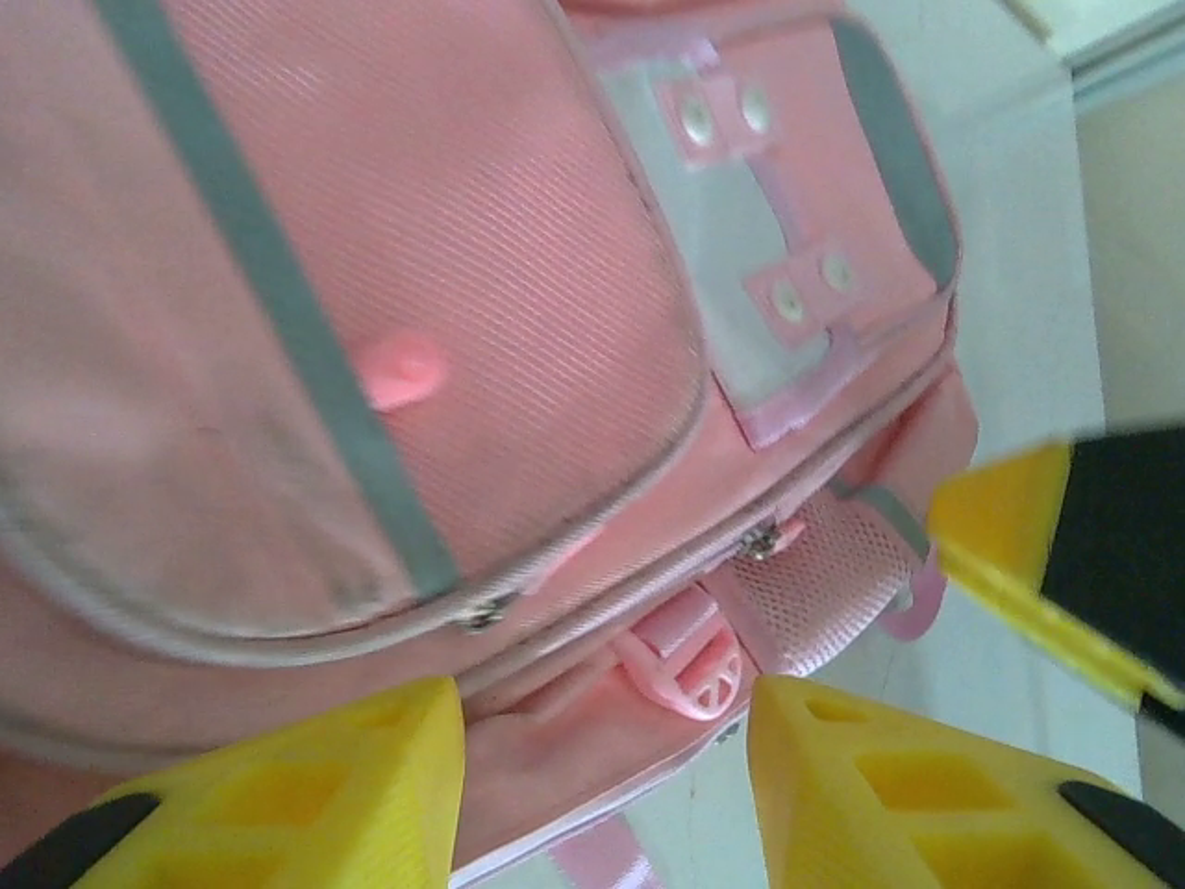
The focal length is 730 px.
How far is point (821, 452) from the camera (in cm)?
22.9
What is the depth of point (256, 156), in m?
0.13
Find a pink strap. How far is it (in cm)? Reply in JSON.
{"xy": [602, 856], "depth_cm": 24.0}
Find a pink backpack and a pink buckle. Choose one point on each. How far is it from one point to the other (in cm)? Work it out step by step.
Pink backpack: at (491, 343), depth ~ 15.0 cm
Pink buckle: at (680, 652), depth ~ 19.2 cm
Offset in the image plane ~ 8.8 cm
Depth offset = 19.2 - 15.0 = 4.2 cm
Total distance = sqrt(offset in the image plane**2 + depth offset**2) = sqrt(8.8**2 + 4.2**2) = 9.8 cm
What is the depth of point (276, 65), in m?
0.14
